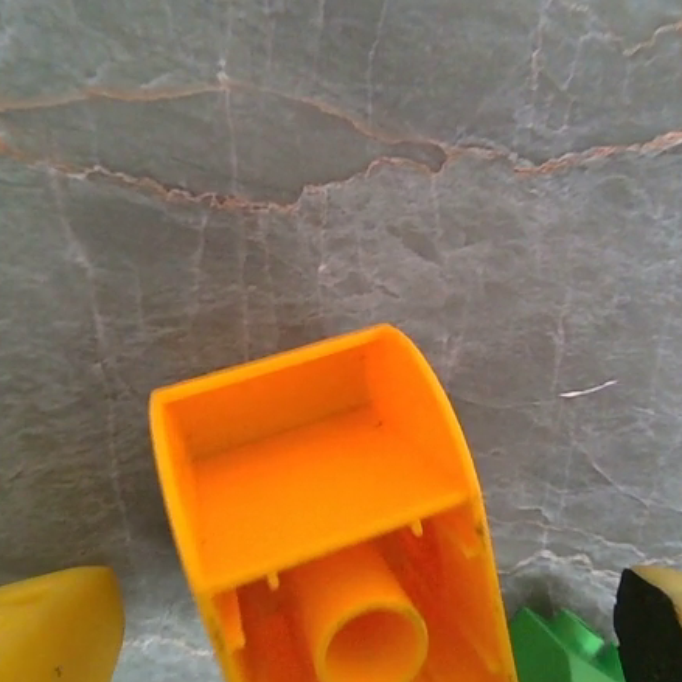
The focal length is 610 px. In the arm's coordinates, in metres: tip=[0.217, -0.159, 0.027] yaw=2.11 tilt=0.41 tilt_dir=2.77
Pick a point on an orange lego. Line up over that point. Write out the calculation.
Orange lego: pixel (319, 474)
Spot straight below the gripper: (362, 600)
Gap right in the image ≈ -0.008 m
Gap up in the image ≈ 0.026 m
Image right, in the arm's axes = (cos(yaw), sin(yaw)) = (cos(2.11), sin(2.11)) = (-0.513, 0.858)
Image up, in the arm's axes = (-sin(yaw), cos(yaw)) = (-0.858, -0.513)
Move = gap right × image right + gap up × image up = -0.008 × (-0.513, 0.858) + 0.026 × (-0.858, -0.513) = (-0.018, -0.020) m
New position = tip + move = (0.217, -0.159) + (-0.018, -0.020) = (0.199, -0.179) m
Distance to move = √((-0.018)² + (-0.020)²) = 0.027 m
Lined up before the move (within 0.02 m)? 0.027 ≥ 0.02, so no
